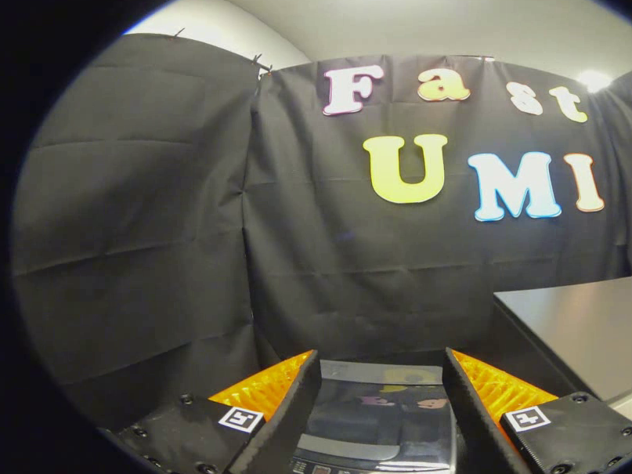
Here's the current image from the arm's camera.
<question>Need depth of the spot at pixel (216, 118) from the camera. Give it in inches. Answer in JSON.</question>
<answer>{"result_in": 34.5}</answer>
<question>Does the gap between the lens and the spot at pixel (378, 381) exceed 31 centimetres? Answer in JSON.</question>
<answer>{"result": true}</answer>
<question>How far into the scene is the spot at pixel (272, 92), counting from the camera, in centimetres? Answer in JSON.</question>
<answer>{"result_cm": 101.7}</answer>
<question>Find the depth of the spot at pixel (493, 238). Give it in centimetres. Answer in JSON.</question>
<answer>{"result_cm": 77.1}</answer>
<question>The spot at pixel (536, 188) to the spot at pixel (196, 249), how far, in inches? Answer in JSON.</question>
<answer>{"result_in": 48.9}</answer>
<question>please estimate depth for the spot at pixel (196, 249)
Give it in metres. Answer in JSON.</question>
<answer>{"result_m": 0.783}</answer>
